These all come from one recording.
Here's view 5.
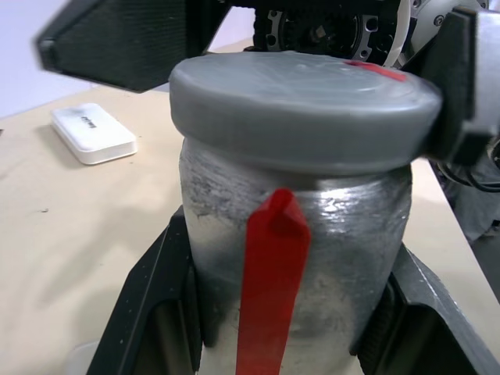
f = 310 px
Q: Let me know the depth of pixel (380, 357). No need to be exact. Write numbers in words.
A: sixty-four millimetres
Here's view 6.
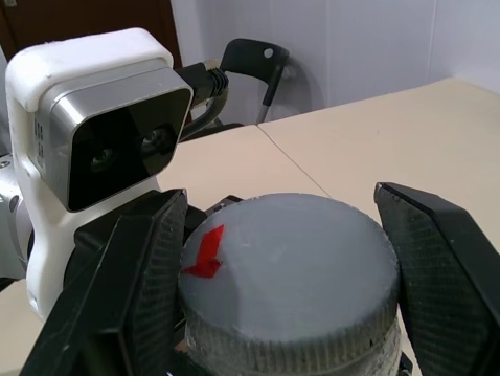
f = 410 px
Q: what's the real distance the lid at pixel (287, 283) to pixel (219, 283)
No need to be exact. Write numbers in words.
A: fourteen millimetres
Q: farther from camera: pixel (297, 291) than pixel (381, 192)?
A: no
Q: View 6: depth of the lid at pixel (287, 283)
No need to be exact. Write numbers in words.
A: eighty-three millimetres
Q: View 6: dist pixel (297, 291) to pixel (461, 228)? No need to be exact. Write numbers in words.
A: thirty-two millimetres
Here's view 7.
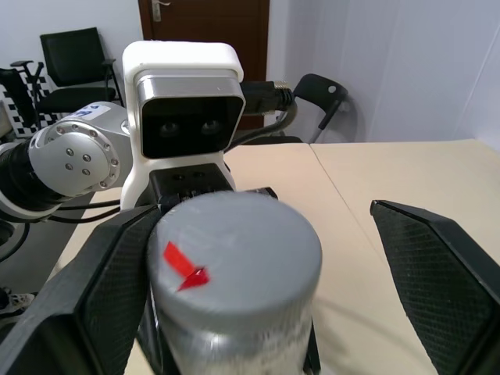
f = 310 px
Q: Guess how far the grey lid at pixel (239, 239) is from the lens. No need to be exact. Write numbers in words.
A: eighty-one millimetres
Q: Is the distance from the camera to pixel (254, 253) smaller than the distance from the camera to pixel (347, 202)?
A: yes
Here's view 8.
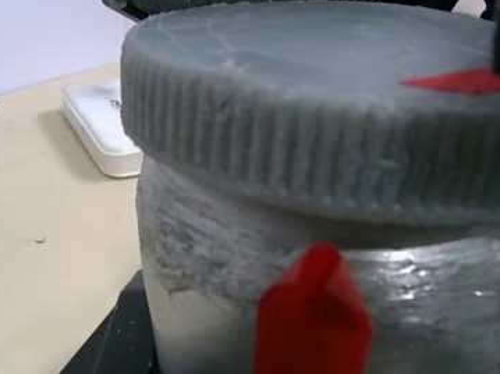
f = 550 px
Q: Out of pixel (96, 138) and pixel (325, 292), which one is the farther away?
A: pixel (96, 138)
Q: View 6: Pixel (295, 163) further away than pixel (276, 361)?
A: yes
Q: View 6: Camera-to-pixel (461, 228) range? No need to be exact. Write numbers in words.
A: seventy millimetres
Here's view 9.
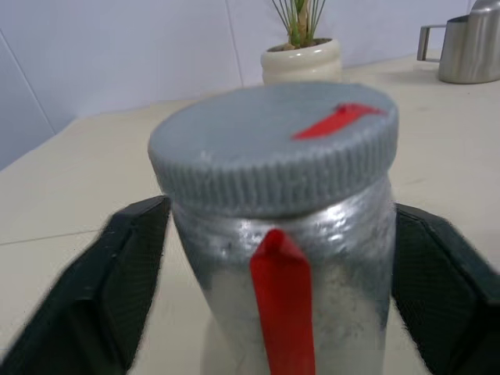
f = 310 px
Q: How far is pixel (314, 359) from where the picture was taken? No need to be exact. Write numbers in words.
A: sixty-nine millimetres
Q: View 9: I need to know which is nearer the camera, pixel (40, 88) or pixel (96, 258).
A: pixel (96, 258)
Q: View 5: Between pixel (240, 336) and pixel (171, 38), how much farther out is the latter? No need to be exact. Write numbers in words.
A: twenty-seven millimetres
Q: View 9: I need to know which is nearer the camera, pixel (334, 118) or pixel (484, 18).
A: pixel (334, 118)
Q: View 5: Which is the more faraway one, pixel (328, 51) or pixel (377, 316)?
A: pixel (328, 51)
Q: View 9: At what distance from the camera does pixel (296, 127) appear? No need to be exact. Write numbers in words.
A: sixty-three millimetres
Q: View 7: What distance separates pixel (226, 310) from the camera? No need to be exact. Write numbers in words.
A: sixty-eight millimetres
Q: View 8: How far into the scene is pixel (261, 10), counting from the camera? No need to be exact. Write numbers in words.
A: sixty-five millimetres
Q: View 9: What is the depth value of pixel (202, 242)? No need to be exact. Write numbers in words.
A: sixty-three millimetres
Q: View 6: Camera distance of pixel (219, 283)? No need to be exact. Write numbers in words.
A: eighty-five millimetres
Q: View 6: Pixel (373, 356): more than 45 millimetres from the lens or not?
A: yes
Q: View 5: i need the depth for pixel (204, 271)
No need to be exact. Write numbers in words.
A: sixty-three millimetres
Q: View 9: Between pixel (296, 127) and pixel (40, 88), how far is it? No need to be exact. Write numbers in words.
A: seven hundred eighty-four millimetres
